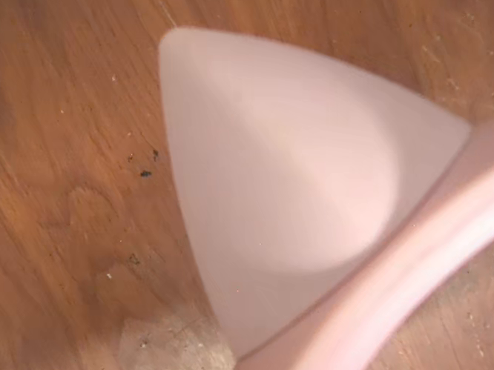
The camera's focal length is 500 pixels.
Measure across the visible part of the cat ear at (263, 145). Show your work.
Actual span ≈ 4.5 cm
Endpoints: (162, 39), (366, 254)
Span in the image = sqrt((366 - 162)^2 + (254 - 39)^2) = 296 px
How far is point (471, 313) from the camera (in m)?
0.250
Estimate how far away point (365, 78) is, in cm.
7.6
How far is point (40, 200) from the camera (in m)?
0.200
